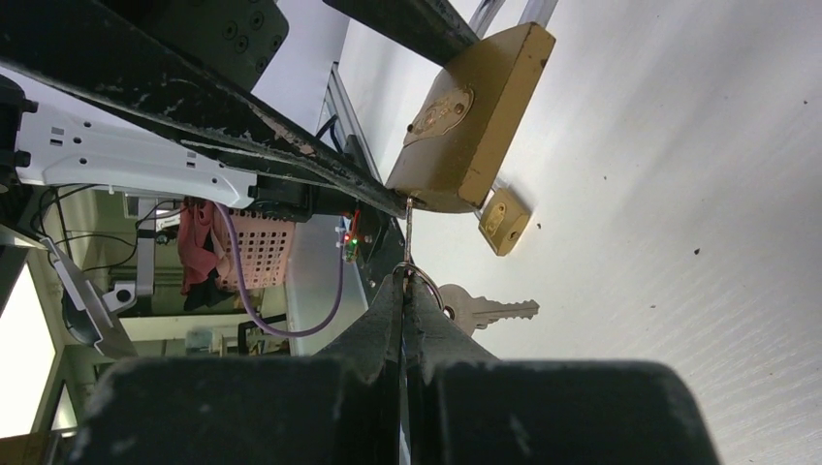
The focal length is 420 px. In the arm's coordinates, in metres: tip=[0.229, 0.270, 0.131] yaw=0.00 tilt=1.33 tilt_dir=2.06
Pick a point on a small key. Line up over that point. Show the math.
Small key: at (472, 312)
Where the gripper would land: (631, 284)
Offset right in the image ≈ 0.016 m, after correcting for the viewing angle (in raw pixels, the point is left of the landing spot)
Offset up in the image ≈ -0.011 m
Image right, in the arm's axes = (cos(yaw), sin(yaw)) = (cos(0.00), sin(0.00)) = (1.000, 0.000)
Image up, in the arm's axes = (-sin(yaw), cos(yaw)) = (0.000, 1.000)
Move = offset right · image right + offset up · image up = 0.016 · (1.000, 0.000) + (-0.011) · (0.000, 1.000) = (0.016, -0.011) m
Goal = tip + move = (0.229, 0.270) + (0.016, -0.011) = (0.245, 0.259) m
Distance to move = √(0.016² + (-0.011)²) = 0.019 m
Lined up to begin with (within 0.02 m)? 0.019 < 0.02, so yes
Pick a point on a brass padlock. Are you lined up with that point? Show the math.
Brass padlock: at (503, 222)
Where the gripper would land: (631, 284)
Offset right in the image ≈ -0.083 m
Offset up in the image ≈ 0.044 m
Image right, in the arm's axes = (cos(yaw), sin(yaw)) = (cos(0.00), sin(0.00)) = (1.000, 0.000)
Image up, in the arm's axes = (-sin(yaw), cos(yaw)) = (0.000, 1.000)
Move = offset right · image right + offset up · image up = -0.083 · (1.000, 0.000) + 0.044 · (0.000, 1.000) = (-0.083, 0.044) m
Goal = tip + move = (0.229, 0.270) + (-0.083, 0.044) = (0.146, 0.314) m
Distance to move = √((-0.083)² + 0.044²) = 0.094 m
Lined up (within 0.02 m)? 0.094 ≥ 0.02, so no
